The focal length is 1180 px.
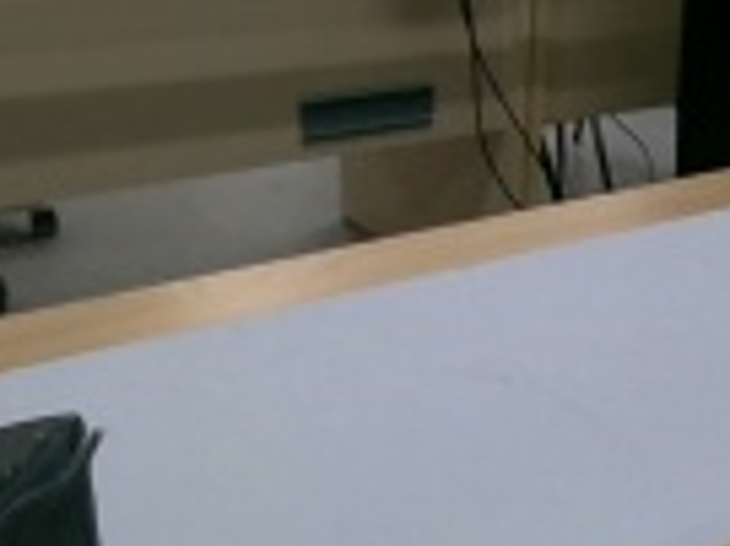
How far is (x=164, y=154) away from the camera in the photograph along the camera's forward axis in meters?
1.505

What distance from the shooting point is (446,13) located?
1605 millimetres

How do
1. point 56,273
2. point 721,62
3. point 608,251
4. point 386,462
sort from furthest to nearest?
1. point 56,273
2. point 721,62
3. point 608,251
4. point 386,462

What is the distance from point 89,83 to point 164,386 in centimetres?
106.9

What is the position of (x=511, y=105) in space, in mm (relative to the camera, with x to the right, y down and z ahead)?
(214, -238, 1705)

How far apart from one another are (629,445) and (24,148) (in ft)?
3.816

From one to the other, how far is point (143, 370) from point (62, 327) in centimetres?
9.0

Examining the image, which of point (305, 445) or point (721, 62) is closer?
point (305, 445)

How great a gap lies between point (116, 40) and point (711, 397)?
1135mm

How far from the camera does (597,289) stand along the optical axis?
49.6 cm

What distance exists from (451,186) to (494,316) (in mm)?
1411

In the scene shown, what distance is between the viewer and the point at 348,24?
1.551 meters

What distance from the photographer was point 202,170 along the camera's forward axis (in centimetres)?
153.6

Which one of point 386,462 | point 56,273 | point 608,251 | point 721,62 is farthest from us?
point 56,273

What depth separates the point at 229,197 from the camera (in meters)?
2.349

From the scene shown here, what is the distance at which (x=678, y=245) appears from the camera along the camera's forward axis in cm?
54.5

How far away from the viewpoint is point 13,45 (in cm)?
137.1

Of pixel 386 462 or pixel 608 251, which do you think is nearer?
pixel 386 462

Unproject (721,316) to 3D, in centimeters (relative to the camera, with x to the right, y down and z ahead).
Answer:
(14.7, 1.8, 47.1)

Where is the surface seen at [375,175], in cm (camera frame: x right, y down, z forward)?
(2.6, -16.6, 208.7)

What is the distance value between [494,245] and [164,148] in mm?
971

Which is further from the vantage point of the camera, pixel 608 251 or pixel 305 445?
pixel 608 251

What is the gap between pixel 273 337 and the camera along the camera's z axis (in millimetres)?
453
